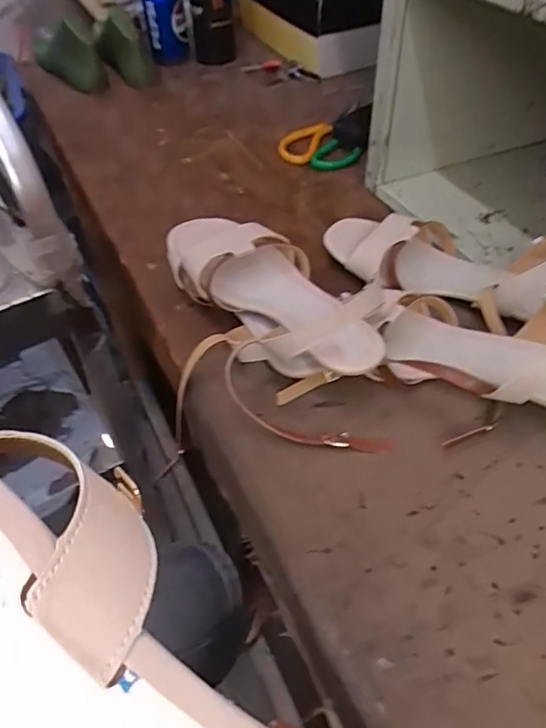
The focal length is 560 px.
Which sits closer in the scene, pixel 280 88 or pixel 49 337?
pixel 49 337

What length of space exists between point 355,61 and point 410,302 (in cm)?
63.6

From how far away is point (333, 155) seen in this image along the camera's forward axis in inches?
29.56

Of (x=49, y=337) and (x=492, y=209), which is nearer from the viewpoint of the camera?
(x=49, y=337)

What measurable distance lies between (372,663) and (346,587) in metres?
0.045

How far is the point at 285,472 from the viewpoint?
40.4cm

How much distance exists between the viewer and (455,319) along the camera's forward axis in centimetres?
49.9

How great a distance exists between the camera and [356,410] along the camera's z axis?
0.446 m

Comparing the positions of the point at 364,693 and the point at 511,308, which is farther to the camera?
the point at 511,308

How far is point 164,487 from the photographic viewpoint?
3.379ft

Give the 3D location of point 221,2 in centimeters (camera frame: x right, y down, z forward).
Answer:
(-8.4, -58.9, 91.8)

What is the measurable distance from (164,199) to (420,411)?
1.283ft

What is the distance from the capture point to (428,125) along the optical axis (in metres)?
0.632

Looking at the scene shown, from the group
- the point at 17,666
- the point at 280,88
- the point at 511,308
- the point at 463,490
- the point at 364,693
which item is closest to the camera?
the point at 17,666

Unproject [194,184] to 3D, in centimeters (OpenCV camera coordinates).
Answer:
(-9.7, -22.3, 69.9)

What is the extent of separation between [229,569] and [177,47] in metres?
0.915

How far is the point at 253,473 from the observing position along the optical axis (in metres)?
0.410

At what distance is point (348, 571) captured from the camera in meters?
0.358

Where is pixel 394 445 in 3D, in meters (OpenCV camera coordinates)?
(0.091, 0.061, 0.424)

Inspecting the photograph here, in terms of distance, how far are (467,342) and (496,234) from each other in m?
0.188

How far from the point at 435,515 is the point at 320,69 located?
2.481 feet

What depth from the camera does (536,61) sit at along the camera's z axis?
63.4 cm

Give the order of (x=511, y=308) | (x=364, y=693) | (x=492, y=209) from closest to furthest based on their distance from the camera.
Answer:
(x=364, y=693) → (x=511, y=308) → (x=492, y=209)
